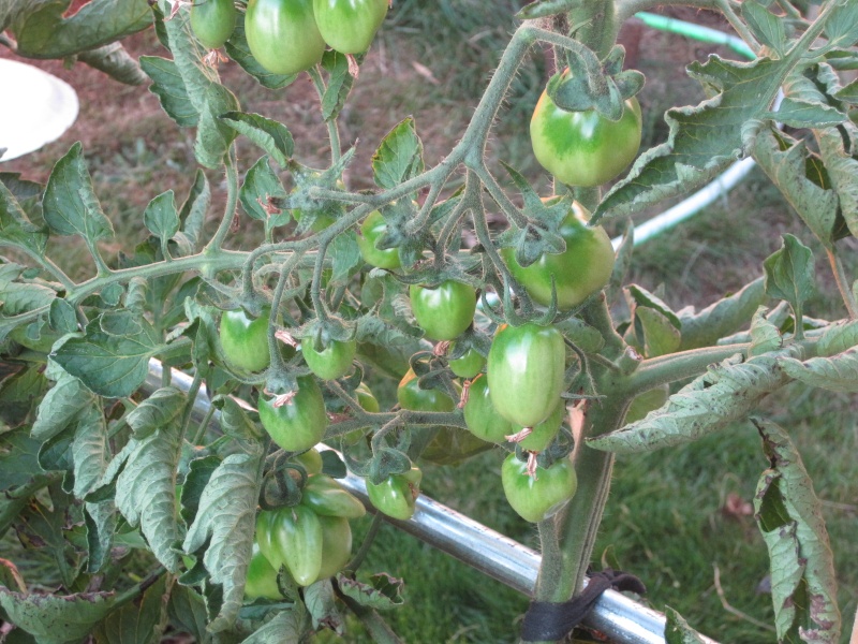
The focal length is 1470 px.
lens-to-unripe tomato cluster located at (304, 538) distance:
64.1 centimetres.
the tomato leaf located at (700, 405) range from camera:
56.2 centimetres.
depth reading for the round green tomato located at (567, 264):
54.2 centimetres.
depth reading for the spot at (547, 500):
60.7 centimetres.
